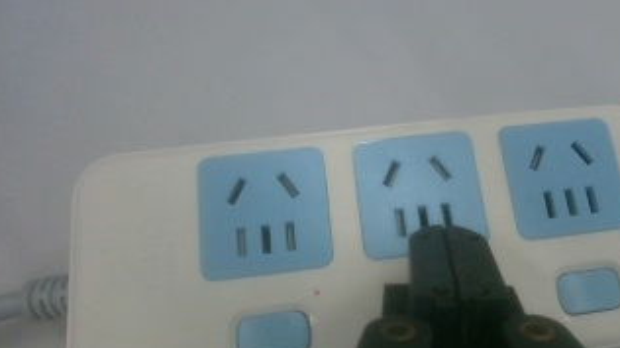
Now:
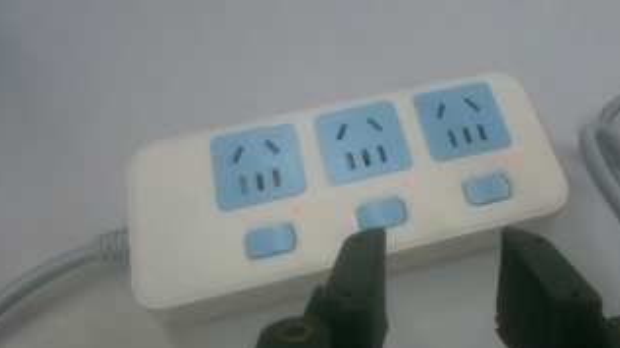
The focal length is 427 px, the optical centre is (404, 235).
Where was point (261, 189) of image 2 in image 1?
[268, 252]
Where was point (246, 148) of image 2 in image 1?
[250, 182]
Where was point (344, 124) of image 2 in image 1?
[396, 162]
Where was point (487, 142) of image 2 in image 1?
[597, 216]
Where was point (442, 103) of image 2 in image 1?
[540, 145]
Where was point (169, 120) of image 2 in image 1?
[149, 101]
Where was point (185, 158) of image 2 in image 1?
[159, 186]
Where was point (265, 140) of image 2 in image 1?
[279, 173]
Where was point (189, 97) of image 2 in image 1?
[179, 68]
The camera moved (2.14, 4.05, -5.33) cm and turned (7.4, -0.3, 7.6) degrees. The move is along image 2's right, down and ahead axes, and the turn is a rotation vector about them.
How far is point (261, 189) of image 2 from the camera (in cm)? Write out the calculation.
Same point in image 1: (268, 252)
Lens distortion: small
Corrected for the turn = (268, 252) rotated by (-7.4, 0.3, -7.6) degrees = (275, 326)
Parallax in y = 326 - 189 = 137 px
Pixels from centre = 326 - 235 = 91 px
Depth = (focal length * move down - pixels from centre * move ahead) / parallax = (427 * 4.05 - 91 * (-5.33)) / 137 = (1729.35 - (-485.03)) / 137 = 2214.38 / 137 = 16.2 cm
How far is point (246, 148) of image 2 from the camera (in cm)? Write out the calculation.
Same point in image 1: (250, 182)
Lens distortion: small
Corrected for the turn = (250, 182) rotated by (-7.4, 0.3, -7.6) degrees = (251, 258)
Parallax in y = 258 - 148 = 110 px
Pixels from centre = 258 - 235 = 23 px
Depth = (focal length * move down - pixels from centre * move ahead) / parallax = (427 * 4.05 - 23 * (-5.33)) / 110 = (1729.35 - (-122.59)) / 110 = 1851.94 / 110 = 16.8 cm
